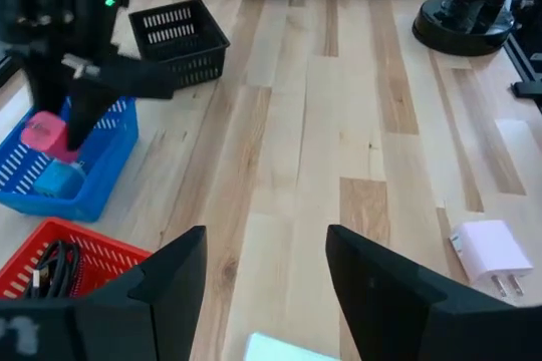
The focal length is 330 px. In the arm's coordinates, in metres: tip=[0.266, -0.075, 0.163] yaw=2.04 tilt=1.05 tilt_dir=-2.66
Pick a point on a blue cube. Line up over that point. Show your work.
Blue cube: at (58, 181)
Going straight down, the gripper lands at: (258, 359)
Error right in the image ≈ -0.193 m
Error up in the image ≈ 0.152 m
Image right, in the arm's axes = (cos(yaw), sin(yaw)) = (cos(2.04), sin(2.04)) = (-0.452, 0.892)
Image up, in the arm's axes = (-sin(yaw), cos(yaw)) = (-0.892, -0.452)
Move = error right * image right + error up * image up = -0.193 * (-0.452, 0.892) + 0.152 * (-0.892, -0.452) = (-0.048, -0.241) m
Goal = tip + move = (0.266, -0.075) + (-0.048, -0.241) = (0.218, -0.316) m
Length of the move = sqrt((-0.048)^2 + (-0.241)^2) = 0.246 m
Lined up before moving (within 0.02 m)? 0.246 >= 0.02, so no
